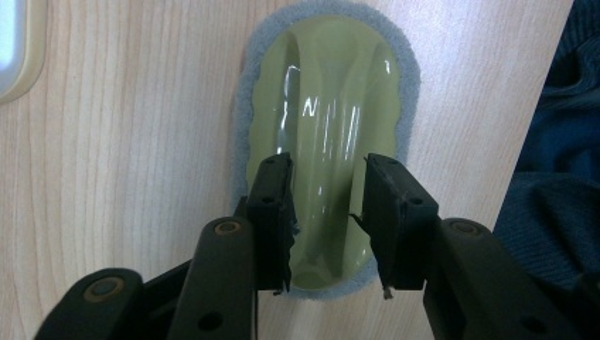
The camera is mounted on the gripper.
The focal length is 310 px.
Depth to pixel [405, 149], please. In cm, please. Looking through the camera, pixel [405, 149] is about 14.0 centimeters away.
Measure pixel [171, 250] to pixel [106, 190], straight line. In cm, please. Measured point to point, pixel [171, 250] and pixel [106, 190] are 4.8 centimeters apart.
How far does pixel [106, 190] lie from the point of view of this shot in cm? The z-distance from the camera to pixel [106, 190] is 16.8 centimeters.
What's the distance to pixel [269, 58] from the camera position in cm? Pixel [269, 58] is at a depth of 12.6 centimeters.
